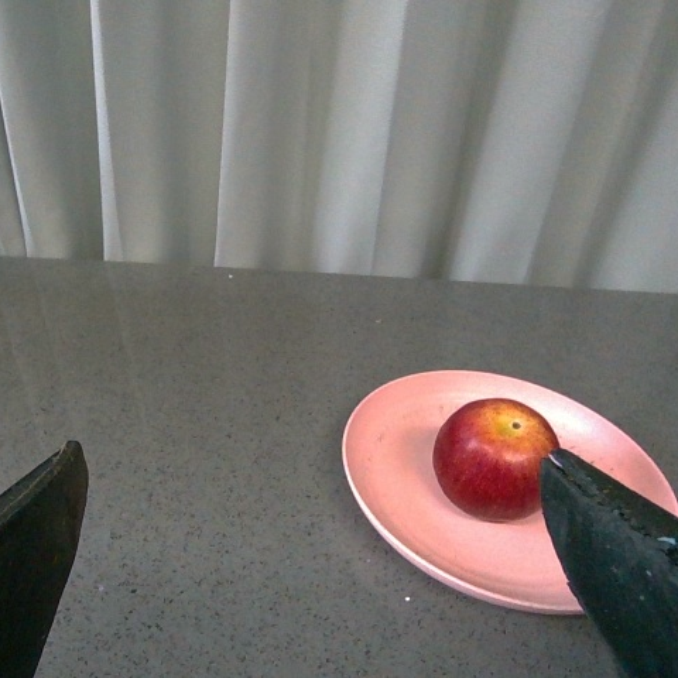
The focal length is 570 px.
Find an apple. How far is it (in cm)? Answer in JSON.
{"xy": [490, 445], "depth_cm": 35.4}
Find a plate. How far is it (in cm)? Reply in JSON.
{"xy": [475, 565], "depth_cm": 35.5}
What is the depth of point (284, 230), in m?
0.739
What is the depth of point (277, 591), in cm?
34.3
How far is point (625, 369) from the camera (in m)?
0.552
